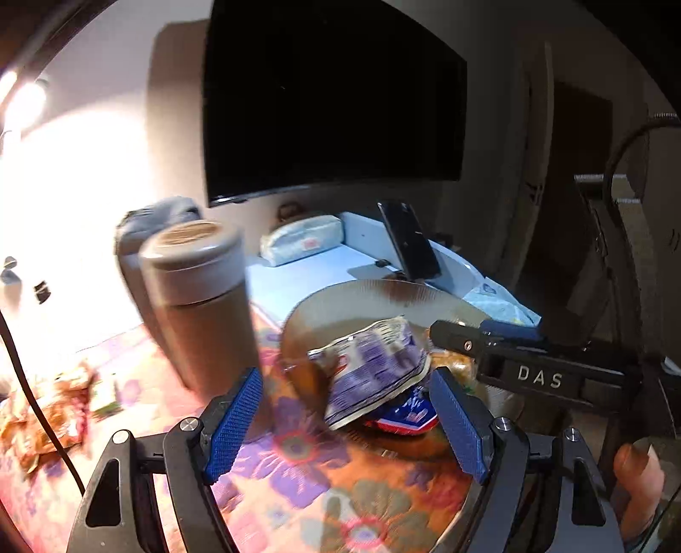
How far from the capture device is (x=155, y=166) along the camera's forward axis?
1.100 ft

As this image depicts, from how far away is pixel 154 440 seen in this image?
0.06 meters

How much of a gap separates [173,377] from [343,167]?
49.0 centimetres

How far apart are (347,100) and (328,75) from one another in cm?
7.2

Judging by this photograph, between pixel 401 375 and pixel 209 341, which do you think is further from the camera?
pixel 401 375

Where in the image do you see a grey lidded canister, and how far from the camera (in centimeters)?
[200,298], 12.8 centimeters

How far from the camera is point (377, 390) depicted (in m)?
0.20

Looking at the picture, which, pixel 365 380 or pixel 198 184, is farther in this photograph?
pixel 198 184

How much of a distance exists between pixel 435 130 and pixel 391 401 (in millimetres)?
769

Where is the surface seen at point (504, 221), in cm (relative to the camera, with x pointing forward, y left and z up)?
(157.6, -117.0, 56.8)

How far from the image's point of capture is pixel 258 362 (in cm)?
20.0

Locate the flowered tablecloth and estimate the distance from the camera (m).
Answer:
[307,477], 0.201 m

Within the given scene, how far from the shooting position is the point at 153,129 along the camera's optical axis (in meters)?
0.29

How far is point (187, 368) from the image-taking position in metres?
0.15

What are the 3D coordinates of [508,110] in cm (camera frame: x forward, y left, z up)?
(98.8, -96.5, 110.6)

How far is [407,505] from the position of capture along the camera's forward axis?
0.580 feet

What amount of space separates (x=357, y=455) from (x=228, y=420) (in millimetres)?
188

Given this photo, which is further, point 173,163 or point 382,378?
point 173,163

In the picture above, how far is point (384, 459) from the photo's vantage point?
0.717 feet
